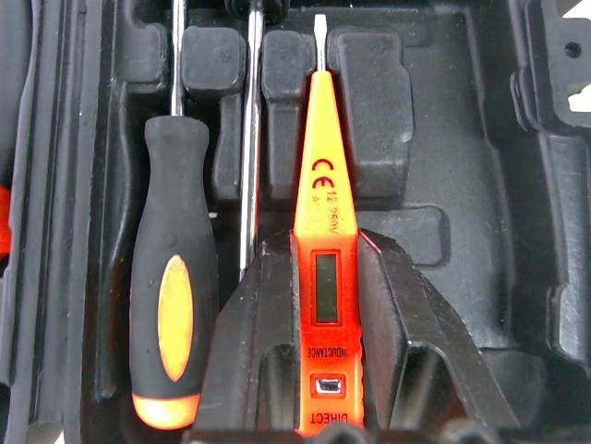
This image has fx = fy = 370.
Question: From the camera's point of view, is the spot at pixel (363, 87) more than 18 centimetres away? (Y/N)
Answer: N.

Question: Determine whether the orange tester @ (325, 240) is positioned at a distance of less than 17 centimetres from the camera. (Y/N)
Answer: Y.

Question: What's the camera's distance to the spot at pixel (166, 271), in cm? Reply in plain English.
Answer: Approximately 9.3 centimetres.

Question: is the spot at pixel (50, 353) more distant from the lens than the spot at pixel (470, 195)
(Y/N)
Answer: N.

